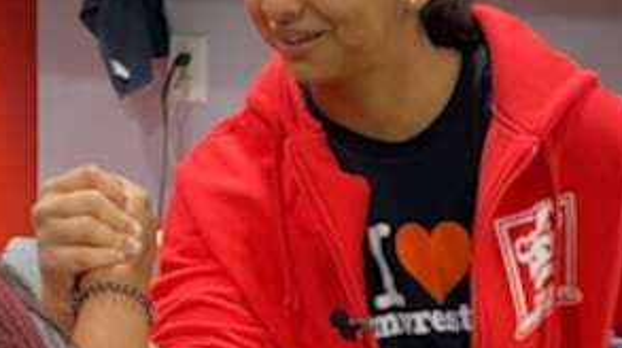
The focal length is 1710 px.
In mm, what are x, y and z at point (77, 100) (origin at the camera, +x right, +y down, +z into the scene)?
(-439, -138, 3203)

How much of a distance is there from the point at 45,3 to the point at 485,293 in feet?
5.79

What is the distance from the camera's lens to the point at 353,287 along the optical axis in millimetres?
1625

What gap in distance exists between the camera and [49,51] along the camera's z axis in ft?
10.5

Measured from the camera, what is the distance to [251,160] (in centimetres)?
165

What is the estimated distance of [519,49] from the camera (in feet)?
5.50

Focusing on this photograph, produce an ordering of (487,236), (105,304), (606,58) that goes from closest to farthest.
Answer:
(105,304) < (487,236) < (606,58)

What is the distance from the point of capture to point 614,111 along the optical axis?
166 centimetres

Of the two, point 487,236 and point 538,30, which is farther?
point 538,30

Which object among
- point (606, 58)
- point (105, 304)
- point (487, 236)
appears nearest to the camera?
point (105, 304)

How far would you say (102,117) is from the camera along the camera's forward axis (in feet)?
10.5

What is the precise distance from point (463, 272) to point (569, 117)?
0.60 ft

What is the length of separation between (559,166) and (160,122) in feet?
5.19

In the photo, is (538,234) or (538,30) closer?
(538,234)

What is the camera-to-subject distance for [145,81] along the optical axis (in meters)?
3.04

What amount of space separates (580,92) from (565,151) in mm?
60

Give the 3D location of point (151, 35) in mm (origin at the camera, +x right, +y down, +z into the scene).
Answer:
(-282, -247, 3022)

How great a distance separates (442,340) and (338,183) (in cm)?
18

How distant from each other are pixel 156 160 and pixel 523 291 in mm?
1620

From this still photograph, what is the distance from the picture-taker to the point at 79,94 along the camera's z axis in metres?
3.20

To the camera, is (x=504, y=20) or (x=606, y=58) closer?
(x=504, y=20)

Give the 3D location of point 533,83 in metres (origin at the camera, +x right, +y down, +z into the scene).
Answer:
(0.21, -0.09, 1.64)

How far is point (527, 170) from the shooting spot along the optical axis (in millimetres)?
1628
